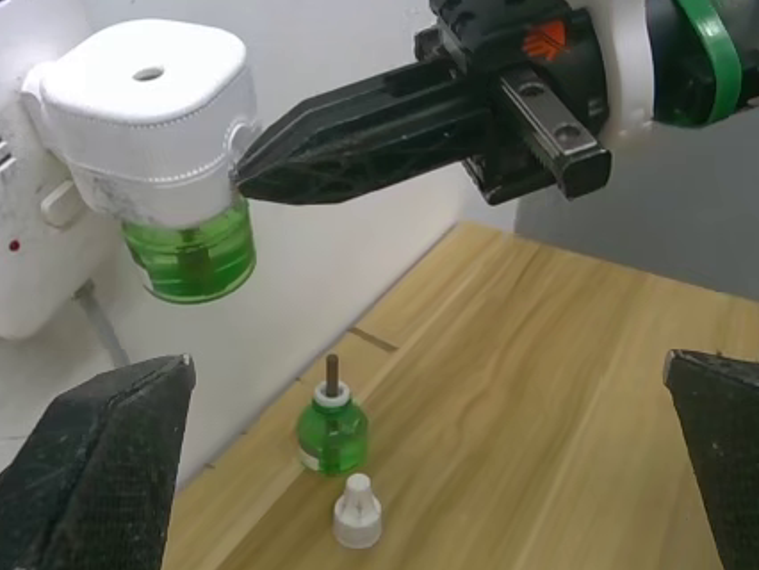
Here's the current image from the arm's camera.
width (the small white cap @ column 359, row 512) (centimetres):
3
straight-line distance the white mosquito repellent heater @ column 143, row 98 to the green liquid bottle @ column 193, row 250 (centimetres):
5
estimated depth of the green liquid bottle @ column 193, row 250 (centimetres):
23
